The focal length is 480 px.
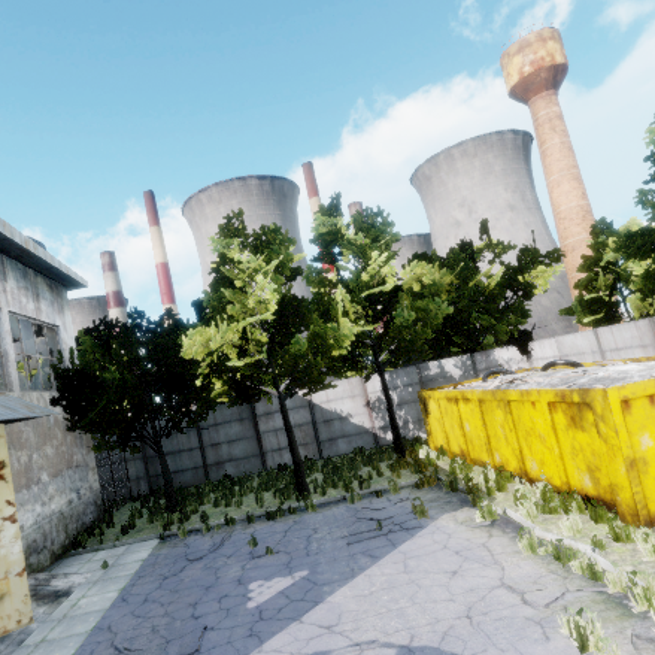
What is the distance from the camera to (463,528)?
1081cm

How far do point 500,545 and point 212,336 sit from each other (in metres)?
10.1

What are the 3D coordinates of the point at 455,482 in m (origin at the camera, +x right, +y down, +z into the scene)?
(3.61, 4.48, 13.88)

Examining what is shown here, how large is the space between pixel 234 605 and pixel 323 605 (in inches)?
71.4

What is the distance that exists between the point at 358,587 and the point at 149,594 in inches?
188

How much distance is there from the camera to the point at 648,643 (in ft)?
19.5

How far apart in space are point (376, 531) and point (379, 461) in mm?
8731

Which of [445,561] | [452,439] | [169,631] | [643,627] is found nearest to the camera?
[643,627]

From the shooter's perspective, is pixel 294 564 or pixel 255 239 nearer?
pixel 294 564

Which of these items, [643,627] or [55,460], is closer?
[643,627]

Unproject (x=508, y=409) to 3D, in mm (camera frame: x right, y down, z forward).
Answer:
(4808, 2269, 13376)

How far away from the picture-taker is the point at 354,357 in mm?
19785

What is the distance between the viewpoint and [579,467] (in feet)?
35.5

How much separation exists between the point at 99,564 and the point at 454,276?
65.4 feet

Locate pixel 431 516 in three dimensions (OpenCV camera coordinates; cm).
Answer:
(256, 476, 1200)

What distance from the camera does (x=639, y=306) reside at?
24448 mm

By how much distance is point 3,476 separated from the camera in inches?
335

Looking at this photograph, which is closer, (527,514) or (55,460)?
(527,514)

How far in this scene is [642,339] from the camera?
18.4 meters

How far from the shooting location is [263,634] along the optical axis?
7.44m

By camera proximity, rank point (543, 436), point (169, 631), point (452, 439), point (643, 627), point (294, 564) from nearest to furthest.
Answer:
point (643, 627) → point (169, 631) → point (294, 564) → point (543, 436) → point (452, 439)

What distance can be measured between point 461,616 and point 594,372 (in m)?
7.99

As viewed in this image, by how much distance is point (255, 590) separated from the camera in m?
9.25
